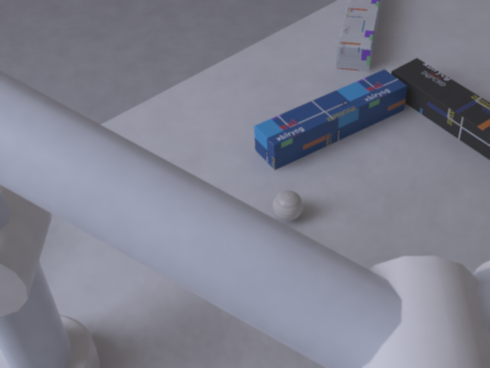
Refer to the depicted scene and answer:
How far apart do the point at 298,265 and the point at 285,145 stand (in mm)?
495

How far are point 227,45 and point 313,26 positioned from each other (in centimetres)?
122.2

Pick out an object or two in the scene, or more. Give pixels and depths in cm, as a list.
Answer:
- ball [288,205]: 79.2 cm

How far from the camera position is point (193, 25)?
7.802 feet

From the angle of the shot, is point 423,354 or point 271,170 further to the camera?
point 271,170

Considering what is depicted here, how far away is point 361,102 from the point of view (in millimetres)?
894

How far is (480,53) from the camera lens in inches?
40.27

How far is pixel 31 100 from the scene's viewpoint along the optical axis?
1.294 ft

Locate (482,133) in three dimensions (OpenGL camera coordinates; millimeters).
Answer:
(277, 58, -857)

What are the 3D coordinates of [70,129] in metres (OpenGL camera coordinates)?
(-0.092, 0.029, -0.388)

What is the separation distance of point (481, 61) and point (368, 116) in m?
0.216

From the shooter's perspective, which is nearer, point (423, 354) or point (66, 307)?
point (423, 354)

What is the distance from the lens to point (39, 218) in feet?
1.845

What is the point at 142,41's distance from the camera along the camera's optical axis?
2328mm

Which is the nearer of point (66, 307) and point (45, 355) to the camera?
point (45, 355)

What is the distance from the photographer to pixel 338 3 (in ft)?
3.720

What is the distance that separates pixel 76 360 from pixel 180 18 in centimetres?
189.3

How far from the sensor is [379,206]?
0.824m
